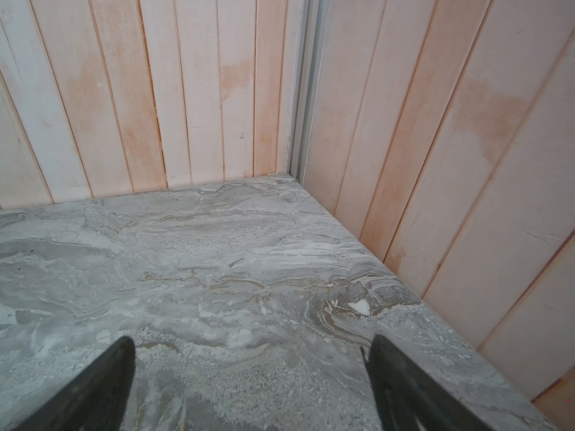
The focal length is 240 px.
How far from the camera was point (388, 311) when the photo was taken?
26.9 centimetres

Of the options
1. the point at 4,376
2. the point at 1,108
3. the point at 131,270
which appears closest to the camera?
the point at 4,376

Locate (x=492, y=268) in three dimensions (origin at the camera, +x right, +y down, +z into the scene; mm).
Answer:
(203, 50, 280)

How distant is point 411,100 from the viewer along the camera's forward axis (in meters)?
0.32

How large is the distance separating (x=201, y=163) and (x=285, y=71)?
0.23 m

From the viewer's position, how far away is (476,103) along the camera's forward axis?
0.27 metres

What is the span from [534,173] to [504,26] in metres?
0.12

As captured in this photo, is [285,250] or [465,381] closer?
[465,381]

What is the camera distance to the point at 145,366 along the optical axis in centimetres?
18.9

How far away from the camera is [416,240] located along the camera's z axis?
34.8 cm

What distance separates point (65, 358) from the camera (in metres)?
0.18

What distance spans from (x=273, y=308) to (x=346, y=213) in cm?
25.6

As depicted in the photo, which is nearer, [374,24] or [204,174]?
[374,24]

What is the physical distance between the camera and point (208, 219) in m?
0.36

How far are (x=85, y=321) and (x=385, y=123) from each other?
422 millimetres

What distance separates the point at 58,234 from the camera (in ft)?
0.97

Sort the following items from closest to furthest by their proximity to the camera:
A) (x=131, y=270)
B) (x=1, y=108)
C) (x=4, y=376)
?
(x=4, y=376), (x=131, y=270), (x=1, y=108)

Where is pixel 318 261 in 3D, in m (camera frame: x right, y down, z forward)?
(0.036, 0.055, 0.315)

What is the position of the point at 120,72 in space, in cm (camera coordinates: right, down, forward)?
(-26.9, -21.7, 34.8)

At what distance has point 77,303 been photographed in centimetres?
22.1

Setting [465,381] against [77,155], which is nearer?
[465,381]

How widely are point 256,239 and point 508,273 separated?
10.40 inches

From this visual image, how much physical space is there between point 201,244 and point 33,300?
0.18 metres
